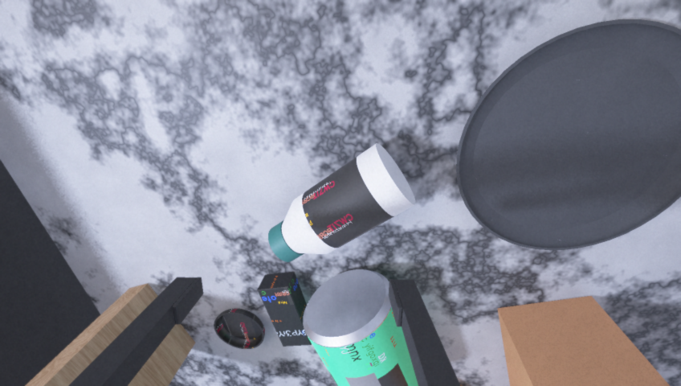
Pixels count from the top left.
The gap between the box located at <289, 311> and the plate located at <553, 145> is 156 millimeters.
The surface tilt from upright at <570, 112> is 90 degrees.
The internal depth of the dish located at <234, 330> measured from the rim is 8 millimeters.
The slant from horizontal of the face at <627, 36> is 27 degrees.
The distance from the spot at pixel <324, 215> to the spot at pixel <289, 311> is 124 millimeters.
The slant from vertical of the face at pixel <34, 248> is 0 degrees.
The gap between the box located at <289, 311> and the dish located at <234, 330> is 21 millimeters.
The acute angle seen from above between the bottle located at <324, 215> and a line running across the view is 37 degrees.
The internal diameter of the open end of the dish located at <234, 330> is 50 millimeters.
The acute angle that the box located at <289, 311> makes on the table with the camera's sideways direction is 76 degrees.
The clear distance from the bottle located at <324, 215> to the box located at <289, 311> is 36 millimeters.
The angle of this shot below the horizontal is 64 degrees.
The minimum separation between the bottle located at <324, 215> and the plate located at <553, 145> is 31 millimeters.
